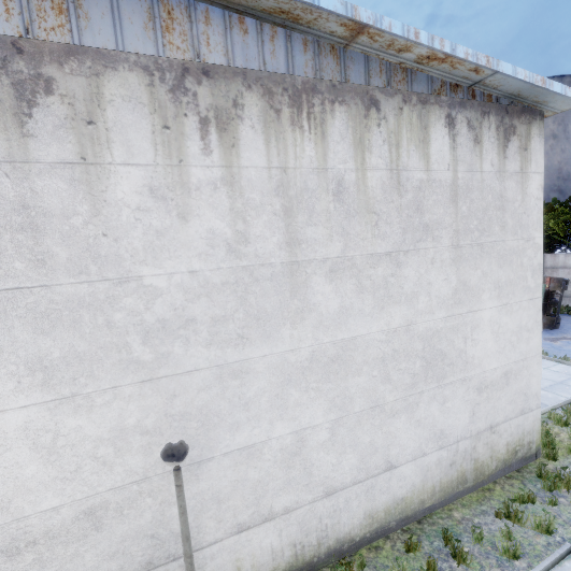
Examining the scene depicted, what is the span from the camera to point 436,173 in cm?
625

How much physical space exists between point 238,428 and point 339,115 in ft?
16.5

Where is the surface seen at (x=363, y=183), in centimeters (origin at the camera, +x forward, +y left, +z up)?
(566, -130, 167)

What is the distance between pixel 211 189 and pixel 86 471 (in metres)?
3.95

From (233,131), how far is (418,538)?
767 cm

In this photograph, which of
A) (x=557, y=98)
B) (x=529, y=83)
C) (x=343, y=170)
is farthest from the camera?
(x=557, y=98)

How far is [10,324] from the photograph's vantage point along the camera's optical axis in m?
3.94

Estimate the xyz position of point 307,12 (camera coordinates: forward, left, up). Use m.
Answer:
(4.62, -0.29, 3.62)

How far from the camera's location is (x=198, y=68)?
4.54 meters

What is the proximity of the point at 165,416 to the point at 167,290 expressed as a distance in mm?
1710

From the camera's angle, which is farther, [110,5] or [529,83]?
[529,83]

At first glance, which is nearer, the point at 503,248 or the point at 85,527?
the point at 85,527

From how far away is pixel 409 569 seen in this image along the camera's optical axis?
18.7 feet

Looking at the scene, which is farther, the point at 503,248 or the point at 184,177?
the point at 503,248

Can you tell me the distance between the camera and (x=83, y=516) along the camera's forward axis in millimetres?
4353

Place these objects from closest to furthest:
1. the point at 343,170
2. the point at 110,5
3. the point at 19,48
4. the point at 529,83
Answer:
1. the point at 19,48
2. the point at 110,5
3. the point at 343,170
4. the point at 529,83

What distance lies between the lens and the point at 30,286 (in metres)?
3.99

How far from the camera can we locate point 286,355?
532 cm

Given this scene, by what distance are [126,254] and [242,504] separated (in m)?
4.05

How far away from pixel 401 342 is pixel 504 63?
202 inches

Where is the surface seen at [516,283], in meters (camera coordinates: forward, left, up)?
(7.37, -5.02, 0.04)

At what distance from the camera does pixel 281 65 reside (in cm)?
498

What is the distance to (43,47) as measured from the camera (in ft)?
12.8
